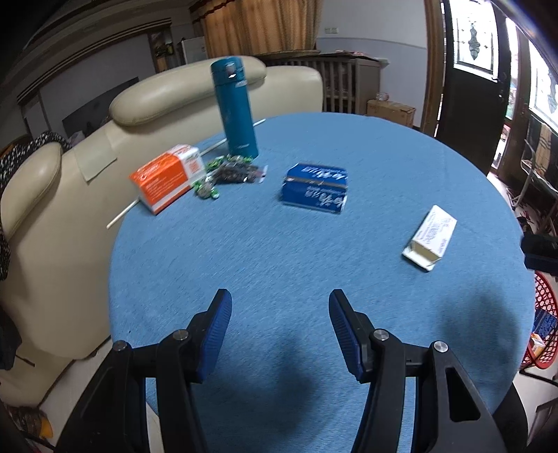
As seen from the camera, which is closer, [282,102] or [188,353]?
[188,353]

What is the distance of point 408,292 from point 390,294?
0.95 inches

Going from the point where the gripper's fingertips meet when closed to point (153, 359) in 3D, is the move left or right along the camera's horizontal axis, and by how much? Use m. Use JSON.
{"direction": "left", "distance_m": 0.049}

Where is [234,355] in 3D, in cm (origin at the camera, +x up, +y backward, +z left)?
(-10.9, -17.8, 4.1)

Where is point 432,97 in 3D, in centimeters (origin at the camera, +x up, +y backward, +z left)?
(151.5, -145.2, -164.4)

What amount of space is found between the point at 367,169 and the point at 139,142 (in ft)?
1.82

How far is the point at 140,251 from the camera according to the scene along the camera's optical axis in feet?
0.93

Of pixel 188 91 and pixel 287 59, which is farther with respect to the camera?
pixel 287 59

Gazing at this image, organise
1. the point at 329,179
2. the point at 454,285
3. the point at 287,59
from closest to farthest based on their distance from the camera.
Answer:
the point at 454,285, the point at 329,179, the point at 287,59

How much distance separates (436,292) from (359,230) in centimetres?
12.9

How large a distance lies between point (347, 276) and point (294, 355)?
102 mm

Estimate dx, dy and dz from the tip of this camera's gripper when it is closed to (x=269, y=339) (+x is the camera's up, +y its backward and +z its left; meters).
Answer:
(-0.060, -0.056, 0.009)

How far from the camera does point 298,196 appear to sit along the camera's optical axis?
0.30 m

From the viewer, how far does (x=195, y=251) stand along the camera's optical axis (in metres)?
0.27

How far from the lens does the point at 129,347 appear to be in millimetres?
62

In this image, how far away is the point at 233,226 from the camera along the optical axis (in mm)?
296

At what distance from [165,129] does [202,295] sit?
49.4 cm

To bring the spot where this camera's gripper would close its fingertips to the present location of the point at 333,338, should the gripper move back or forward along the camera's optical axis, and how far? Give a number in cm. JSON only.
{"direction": "forward", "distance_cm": 4.9}

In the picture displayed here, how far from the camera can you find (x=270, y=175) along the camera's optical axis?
375 mm

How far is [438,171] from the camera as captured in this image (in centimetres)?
35.6

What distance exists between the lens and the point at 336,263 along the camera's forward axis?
0.780 feet

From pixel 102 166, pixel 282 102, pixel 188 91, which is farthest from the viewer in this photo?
pixel 282 102

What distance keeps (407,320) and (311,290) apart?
108 mm

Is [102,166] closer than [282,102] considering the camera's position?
Yes

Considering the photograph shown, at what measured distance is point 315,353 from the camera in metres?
0.17

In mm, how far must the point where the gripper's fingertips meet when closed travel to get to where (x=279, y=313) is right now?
83

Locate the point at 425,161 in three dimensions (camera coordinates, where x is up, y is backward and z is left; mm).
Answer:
(179, -383, -337)
